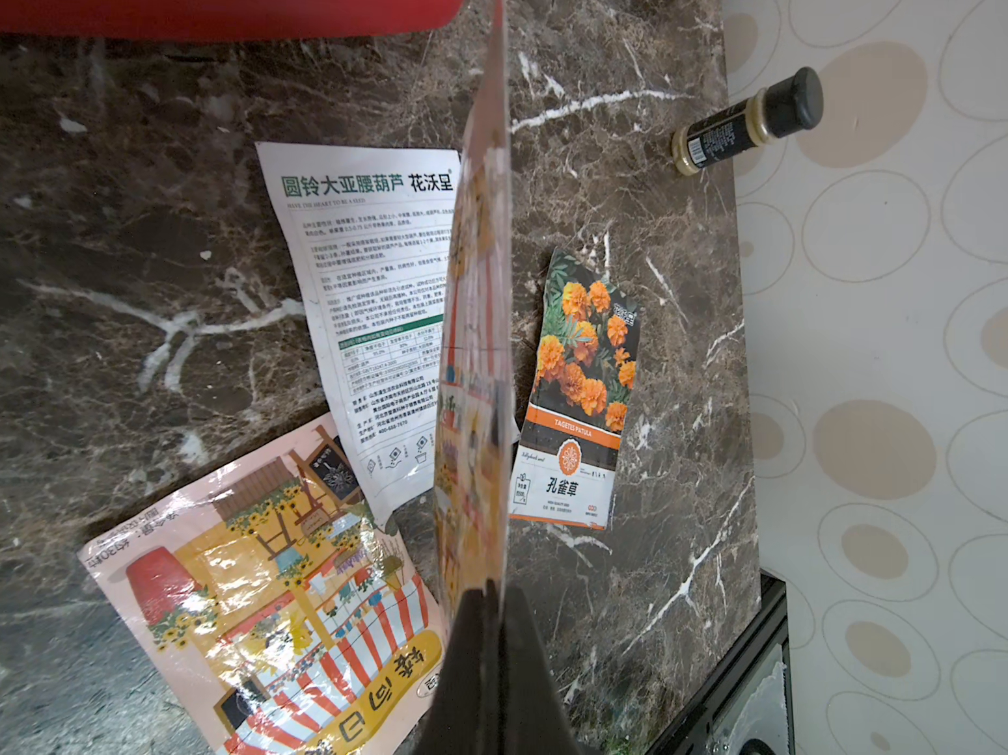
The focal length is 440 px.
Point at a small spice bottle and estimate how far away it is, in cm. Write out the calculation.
Location: (780, 111)
Endpoints: (737, 103), (758, 145)
Size in pixels = √((758 - 737)² + (145 - 103)²) = 47 px
Actual size ≈ 3.5 cm
Distance = focal length · actual size / size in pixels = 440 · 3.5 / 47 = 32.8 cm
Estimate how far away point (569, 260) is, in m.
0.31
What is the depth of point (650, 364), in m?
0.38
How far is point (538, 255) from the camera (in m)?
0.30
